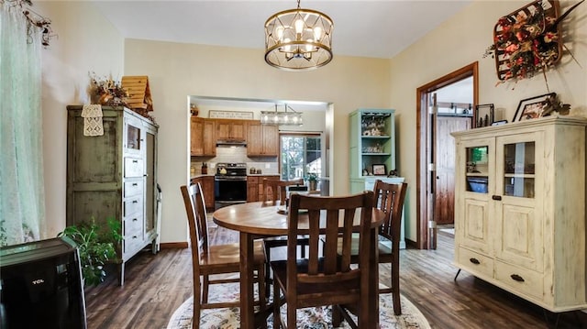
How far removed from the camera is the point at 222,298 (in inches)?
92.7

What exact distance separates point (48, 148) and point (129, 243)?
1068 millimetres

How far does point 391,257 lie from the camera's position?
6.67 ft

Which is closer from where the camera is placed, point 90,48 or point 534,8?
point 534,8

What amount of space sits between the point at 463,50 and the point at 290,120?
9.70 ft

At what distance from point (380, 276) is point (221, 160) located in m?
5.23

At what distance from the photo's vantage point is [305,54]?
2420mm

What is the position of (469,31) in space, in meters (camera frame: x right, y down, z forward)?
(1.79, -1.35, 2.92)

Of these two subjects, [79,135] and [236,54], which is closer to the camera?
[79,135]

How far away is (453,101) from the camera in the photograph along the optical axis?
566 centimetres

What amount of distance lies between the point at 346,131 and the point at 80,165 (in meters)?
3.18

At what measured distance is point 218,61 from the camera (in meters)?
3.88

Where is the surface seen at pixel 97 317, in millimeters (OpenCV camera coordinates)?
(-1397, 1093, 2049)

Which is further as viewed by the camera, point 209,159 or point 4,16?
point 209,159

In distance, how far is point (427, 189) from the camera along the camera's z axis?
3701 millimetres

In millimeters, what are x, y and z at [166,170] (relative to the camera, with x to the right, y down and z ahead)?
(-1667, 84, 3770)

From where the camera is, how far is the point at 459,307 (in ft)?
7.25

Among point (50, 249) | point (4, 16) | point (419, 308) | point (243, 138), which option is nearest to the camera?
point (50, 249)

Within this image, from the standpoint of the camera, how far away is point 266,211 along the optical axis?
204 centimetres

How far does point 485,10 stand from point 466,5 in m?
0.26

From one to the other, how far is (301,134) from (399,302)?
5.75m

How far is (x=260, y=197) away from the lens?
22.6 feet

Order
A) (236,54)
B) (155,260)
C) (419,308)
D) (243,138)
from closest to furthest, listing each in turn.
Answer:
(419,308) < (155,260) < (236,54) < (243,138)
